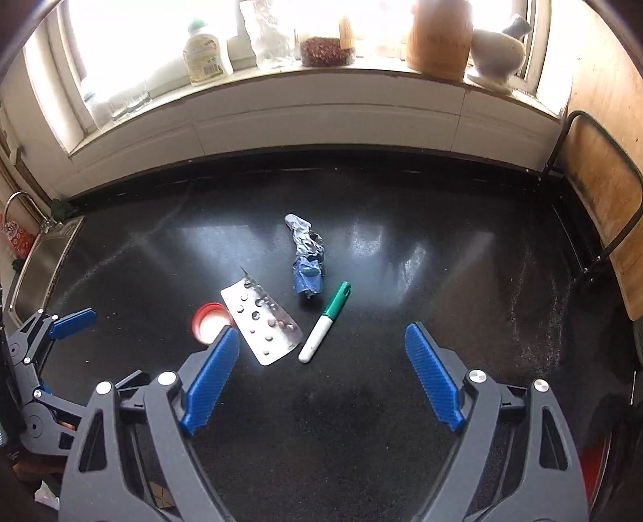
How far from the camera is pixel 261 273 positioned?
12.47 inches

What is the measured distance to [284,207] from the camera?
0.370 metres

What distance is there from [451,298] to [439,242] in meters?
0.082

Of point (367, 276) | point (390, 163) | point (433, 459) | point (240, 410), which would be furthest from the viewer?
point (390, 163)

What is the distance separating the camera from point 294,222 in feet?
1.094

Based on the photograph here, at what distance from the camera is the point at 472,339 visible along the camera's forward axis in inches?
9.55

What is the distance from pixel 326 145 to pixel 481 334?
0.378 metres

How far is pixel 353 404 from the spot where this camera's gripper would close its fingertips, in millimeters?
149

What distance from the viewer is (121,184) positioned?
452 mm

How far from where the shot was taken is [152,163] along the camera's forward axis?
1.369 ft

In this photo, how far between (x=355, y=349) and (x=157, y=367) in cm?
26.5

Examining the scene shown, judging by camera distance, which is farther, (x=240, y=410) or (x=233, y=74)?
(x=233, y=74)

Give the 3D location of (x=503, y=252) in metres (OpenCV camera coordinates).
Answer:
(0.262, -0.018, 0.290)

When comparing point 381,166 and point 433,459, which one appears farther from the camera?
point 381,166

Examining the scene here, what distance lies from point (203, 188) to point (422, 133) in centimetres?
41.5

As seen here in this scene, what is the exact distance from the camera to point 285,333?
0.273 m

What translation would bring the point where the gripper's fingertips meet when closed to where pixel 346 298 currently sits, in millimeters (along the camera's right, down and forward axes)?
(26, 3, 158)

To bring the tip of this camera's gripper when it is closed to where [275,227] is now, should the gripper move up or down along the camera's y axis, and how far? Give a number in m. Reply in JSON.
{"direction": "up", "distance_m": 0.091}

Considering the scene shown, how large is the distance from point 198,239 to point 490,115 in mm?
520

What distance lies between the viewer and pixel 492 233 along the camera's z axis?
0.308 metres

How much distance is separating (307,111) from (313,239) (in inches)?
8.78

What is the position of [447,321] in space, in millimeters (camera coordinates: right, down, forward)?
(145, 65, 258)

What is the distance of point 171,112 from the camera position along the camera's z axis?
1.062ft

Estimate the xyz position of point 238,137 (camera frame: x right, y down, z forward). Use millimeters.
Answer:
(-155, -231, 387)

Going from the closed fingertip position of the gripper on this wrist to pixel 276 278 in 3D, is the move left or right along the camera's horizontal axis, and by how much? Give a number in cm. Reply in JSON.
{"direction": "left", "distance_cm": 6.1}

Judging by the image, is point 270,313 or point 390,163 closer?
point 270,313

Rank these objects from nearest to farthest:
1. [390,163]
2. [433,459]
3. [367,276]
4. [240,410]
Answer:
[433,459] < [240,410] < [367,276] < [390,163]
